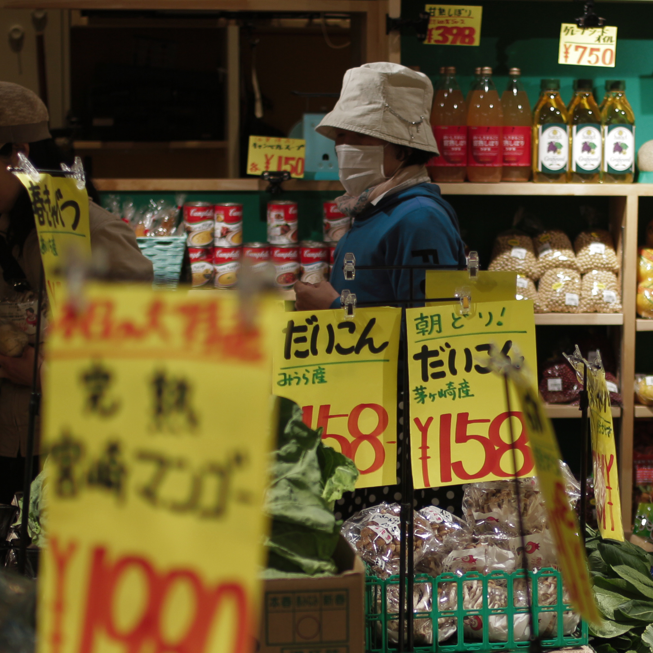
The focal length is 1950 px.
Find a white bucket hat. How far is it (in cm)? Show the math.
Position in the image: (385, 106)
Edges: (338, 99), (430, 113)
Apparent size = sqrt((430 - 338)**2 + (113 - 99)**2) = 93 px
Physical size ~ 22.0 cm
Distance from the camera = focal length * physical size / apparent size = 1950 * 22.0 / 93 = 461.3 cm
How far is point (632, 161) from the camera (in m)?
5.551
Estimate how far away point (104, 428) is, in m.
2.288
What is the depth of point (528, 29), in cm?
577.8
